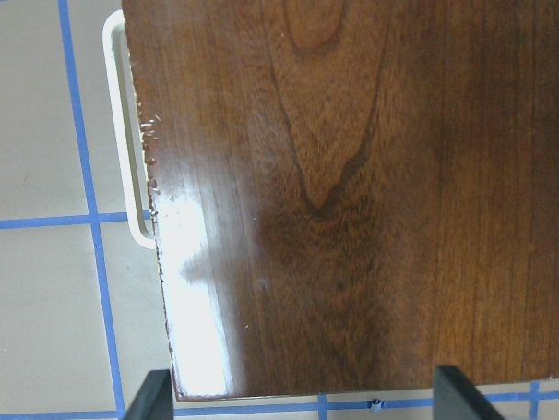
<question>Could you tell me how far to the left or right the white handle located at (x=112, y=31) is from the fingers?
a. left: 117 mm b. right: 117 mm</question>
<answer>a</answer>
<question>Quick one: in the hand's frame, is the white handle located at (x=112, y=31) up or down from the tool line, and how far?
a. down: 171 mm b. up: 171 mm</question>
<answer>b</answer>
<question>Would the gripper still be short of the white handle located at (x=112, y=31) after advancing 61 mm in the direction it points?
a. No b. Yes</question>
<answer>b</answer>
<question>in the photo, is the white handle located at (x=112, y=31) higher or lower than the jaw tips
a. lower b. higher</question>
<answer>b</answer>
